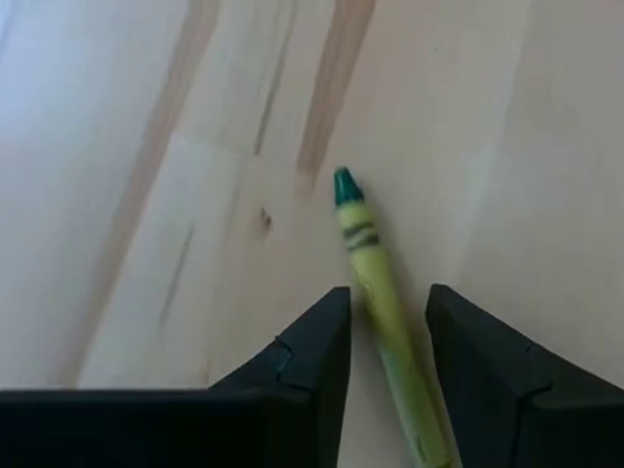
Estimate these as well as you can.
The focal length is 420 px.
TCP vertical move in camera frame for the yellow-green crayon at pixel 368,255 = up
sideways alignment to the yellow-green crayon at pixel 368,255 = left: 0.3 in
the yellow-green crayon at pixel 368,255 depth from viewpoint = 3.3 in
